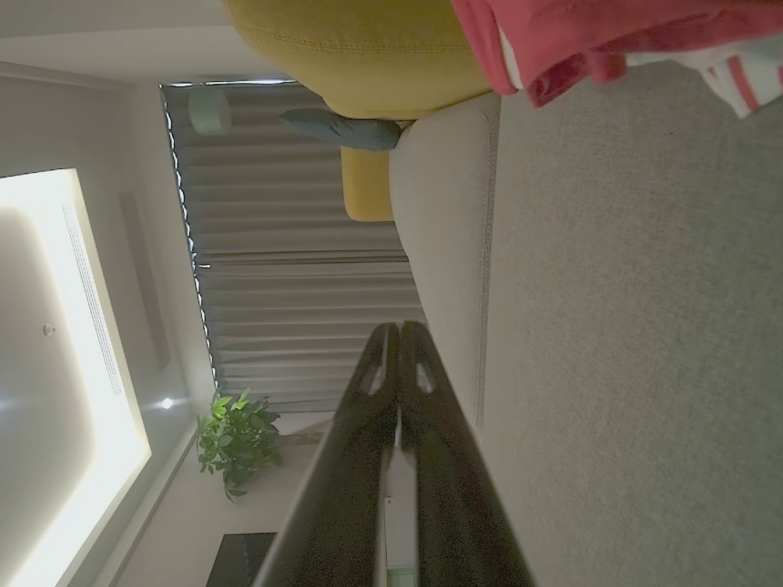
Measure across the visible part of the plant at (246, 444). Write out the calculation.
True span ≈ 61.6 cm
Edges: (198, 448), (275, 442)
Span in pixels = sqrt((275 - 198)^2 + (448 - 442)^2) = 77 px
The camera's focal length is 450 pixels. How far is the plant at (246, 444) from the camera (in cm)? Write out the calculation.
Depth = focal length * true span / span in pixels = 450 * 61.6 / 77 = 360.0 cm
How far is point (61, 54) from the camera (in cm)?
201.7
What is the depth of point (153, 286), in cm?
388.9
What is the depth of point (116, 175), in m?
3.363
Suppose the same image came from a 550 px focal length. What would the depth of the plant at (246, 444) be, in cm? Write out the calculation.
Depth = focal length * true span / span in pixels = 550 * 61.6 / 77 = 440.0 cm
